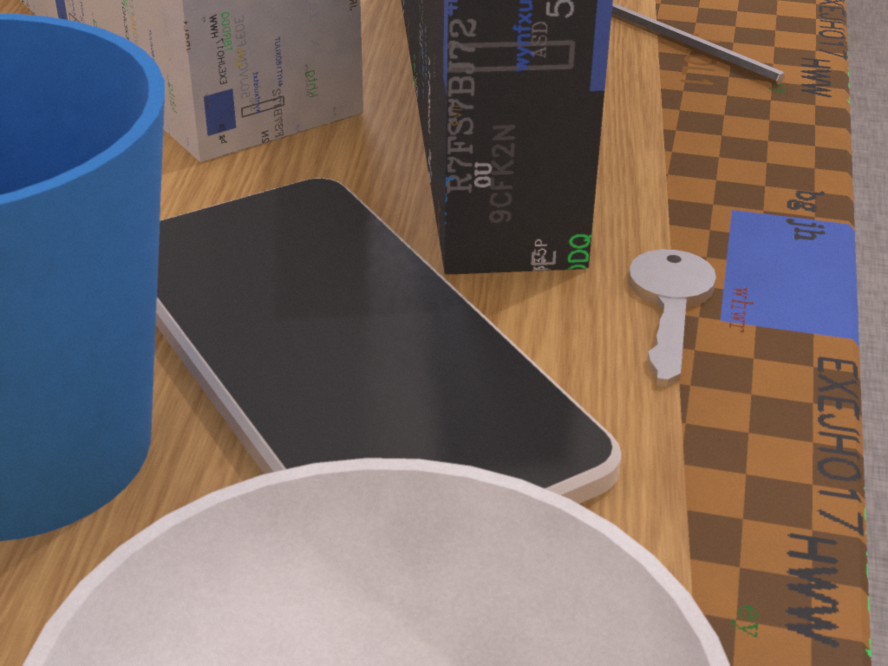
Tell me the distance between the camera and the phone at (358, 347). Reply in plain English.
From the viewpoint of this photo, the phone at (358, 347) is 32 centimetres away.
In this photo, does the key at (673, 293) lie less than 60 centimetres from the point the shot was taken from?
yes
Between the phone at (358, 347) and the spot at (327, 636), what's the distance? Reply in plain English.
distance from the phone at (358, 347) to the spot at (327, 636) is roughly 9 centimetres
If you measured from the camera, would the spot at (56, 248) or the spot at (368, 316) be closer? Reply in plain English.
The spot at (56, 248) and the spot at (368, 316) differ in depth, and the closer of them is the spot at (56, 248).
